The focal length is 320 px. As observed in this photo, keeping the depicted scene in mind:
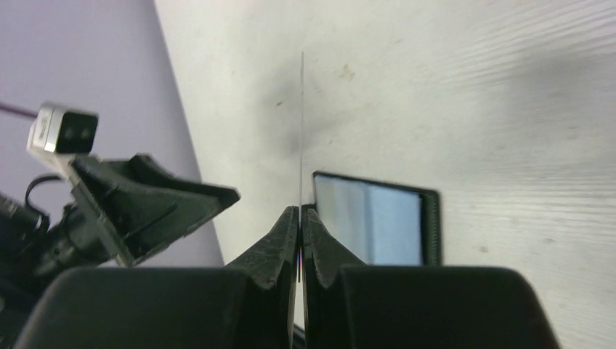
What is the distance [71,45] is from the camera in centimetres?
63.7

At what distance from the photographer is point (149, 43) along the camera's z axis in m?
0.716

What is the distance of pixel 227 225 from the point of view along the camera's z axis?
0.671 m

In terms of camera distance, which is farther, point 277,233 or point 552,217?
point 552,217

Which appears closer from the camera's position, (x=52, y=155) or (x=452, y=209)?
(x=452, y=209)

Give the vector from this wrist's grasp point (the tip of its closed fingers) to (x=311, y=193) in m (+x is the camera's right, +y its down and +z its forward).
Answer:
(0.010, 0.006, 0.240)

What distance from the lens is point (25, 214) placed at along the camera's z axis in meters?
0.275

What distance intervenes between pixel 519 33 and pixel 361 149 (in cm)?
15.3

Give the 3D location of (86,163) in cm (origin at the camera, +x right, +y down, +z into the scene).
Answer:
(-17.9, -0.8, 25.5)

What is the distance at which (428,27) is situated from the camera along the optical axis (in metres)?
0.221

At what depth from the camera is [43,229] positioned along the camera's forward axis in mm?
284

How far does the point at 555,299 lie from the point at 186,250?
0.714 metres

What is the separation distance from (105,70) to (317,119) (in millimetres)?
572

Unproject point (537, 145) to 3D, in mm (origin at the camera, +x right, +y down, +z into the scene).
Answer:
(139, -17, 186)

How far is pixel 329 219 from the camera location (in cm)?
35.9

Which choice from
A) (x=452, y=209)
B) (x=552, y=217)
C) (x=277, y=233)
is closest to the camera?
(x=277, y=233)

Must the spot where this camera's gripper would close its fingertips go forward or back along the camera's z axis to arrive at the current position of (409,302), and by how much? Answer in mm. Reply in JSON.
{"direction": "back", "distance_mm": 118}

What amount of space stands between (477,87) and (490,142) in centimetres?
3.7

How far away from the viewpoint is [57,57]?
2.049ft

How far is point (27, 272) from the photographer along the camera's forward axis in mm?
280

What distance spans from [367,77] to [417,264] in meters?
0.167

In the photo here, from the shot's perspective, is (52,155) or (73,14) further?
(73,14)

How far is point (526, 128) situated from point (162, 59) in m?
0.754

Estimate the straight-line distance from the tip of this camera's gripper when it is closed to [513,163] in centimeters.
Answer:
14.7

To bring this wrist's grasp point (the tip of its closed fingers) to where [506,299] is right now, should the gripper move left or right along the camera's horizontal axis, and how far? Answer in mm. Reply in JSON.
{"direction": "right", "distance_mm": 23}

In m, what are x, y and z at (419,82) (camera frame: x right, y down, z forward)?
(0.086, -0.069, 0.237)

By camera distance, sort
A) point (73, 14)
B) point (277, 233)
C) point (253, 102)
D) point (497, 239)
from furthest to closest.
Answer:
point (73, 14) → point (253, 102) → point (497, 239) → point (277, 233)
